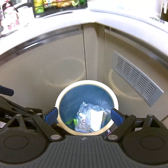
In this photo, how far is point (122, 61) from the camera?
0.322 meters

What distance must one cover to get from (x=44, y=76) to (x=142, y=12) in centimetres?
44.1

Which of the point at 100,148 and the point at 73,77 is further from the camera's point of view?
the point at 73,77

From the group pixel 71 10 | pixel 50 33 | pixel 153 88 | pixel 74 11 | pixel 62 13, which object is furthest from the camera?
pixel 71 10

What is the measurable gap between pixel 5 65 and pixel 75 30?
293mm

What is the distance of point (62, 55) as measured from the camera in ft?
1.211

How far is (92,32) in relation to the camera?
359 mm

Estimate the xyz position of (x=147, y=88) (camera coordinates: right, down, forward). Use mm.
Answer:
(199, 14, 257)

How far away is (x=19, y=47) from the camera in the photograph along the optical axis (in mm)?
258

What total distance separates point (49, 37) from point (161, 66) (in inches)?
13.88

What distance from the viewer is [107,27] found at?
303 mm

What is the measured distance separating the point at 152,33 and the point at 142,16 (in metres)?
0.106

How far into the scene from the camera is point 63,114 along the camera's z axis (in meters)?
0.488

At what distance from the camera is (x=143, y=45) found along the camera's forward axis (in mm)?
212

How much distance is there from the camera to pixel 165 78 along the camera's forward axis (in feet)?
0.595

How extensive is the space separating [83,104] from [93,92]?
13.3cm

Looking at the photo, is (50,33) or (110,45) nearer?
(50,33)

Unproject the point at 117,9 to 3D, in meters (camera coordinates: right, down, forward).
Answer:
(0.122, -0.269, 0.258)

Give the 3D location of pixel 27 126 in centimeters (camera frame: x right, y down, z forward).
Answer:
(-5.5, 4.1, 7.6)

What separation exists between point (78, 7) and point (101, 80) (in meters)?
0.584

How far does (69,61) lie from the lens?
405mm

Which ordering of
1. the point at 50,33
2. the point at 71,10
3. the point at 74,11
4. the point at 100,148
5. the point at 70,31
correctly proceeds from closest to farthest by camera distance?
the point at 100,148, the point at 50,33, the point at 70,31, the point at 74,11, the point at 71,10

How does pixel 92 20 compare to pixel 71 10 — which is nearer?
pixel 92 20
